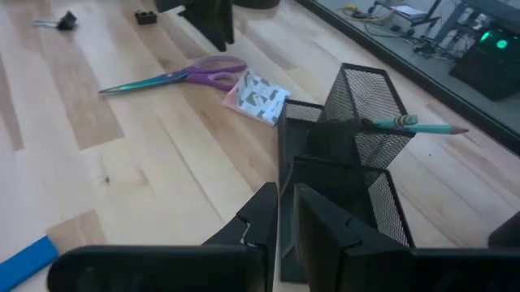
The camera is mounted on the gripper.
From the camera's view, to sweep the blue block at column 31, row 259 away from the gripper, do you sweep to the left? yes
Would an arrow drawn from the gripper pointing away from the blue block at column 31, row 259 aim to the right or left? right
